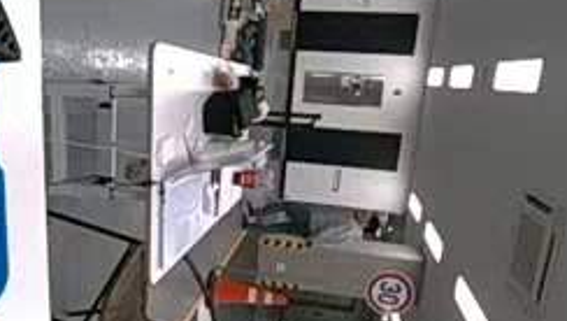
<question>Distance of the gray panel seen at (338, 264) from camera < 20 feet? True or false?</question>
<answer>false</answer>
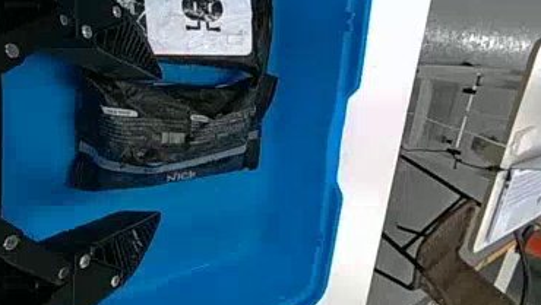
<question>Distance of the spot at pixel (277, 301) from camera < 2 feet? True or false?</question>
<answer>true</answer>
